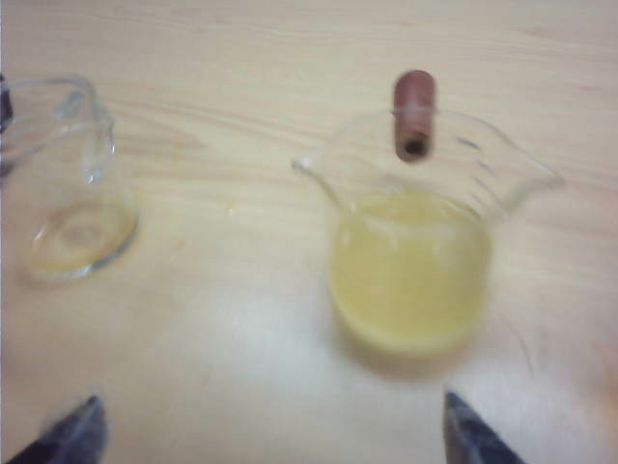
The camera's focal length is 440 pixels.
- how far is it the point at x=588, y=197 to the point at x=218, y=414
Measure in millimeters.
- About 173 millimetres.
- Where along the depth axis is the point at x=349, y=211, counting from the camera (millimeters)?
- Estimated at 193 millimetres.
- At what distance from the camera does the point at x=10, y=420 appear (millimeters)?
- Depth: 137 millimetres.
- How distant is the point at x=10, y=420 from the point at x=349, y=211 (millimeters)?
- 142 millimetres
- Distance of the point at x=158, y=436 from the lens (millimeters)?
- I'd say 131 millimetres.
